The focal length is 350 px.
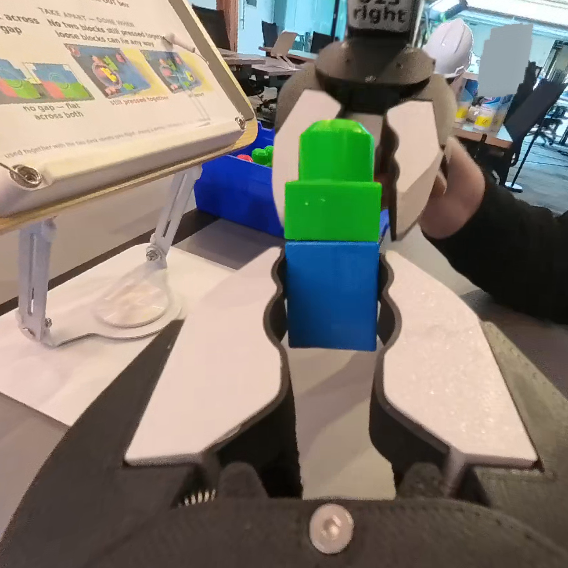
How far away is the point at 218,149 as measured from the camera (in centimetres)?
32.6

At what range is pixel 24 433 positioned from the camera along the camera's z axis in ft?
0.891

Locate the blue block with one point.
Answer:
(331,296)

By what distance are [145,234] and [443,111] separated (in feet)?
1.356

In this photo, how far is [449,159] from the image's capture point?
0.879 feet

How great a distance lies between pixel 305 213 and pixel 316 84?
5.45 inches

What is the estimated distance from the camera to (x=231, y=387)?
76 millimetres

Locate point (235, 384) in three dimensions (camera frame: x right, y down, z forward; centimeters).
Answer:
(-1.0, 2.1, 7.7)

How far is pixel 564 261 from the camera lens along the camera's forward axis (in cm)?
32.8

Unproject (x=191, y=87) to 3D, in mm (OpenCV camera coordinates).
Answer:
(-78, -173, 324)

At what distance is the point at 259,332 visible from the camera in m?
0.090

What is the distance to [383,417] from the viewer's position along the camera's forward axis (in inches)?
2.70

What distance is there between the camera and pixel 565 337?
15.45 inches

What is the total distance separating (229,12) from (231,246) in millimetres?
4385

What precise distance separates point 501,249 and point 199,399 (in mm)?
345
